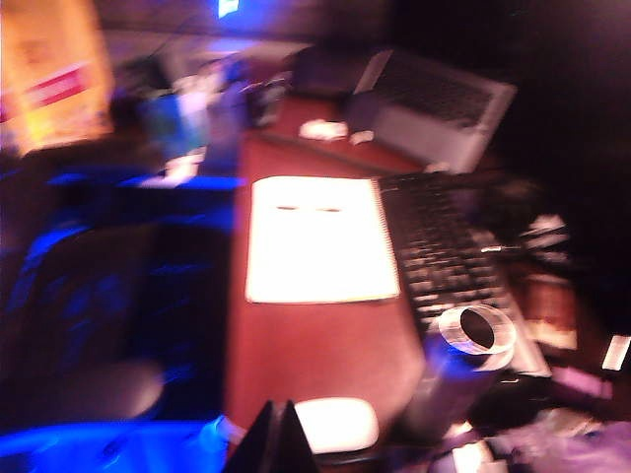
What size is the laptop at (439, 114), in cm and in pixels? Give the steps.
Physical size ≈ 33.1 cm
Opposite edges: (356, 86), (493, 132)
Size in the image = sqrt((493 - 356)^2 + (132 - 86)^2) = 145 px
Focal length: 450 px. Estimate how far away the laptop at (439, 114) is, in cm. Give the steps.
Depth = focal length * physical size / size in the image = 450 * 33.1 / 145 = 102.7 cm
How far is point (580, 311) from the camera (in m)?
0.70
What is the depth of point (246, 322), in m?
0.64
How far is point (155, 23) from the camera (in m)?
1.36
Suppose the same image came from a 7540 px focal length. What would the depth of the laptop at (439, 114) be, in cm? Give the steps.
Depth = focal length * physical size / size in the image = 7540 * 33.1 / 145 = 1721.2 cm
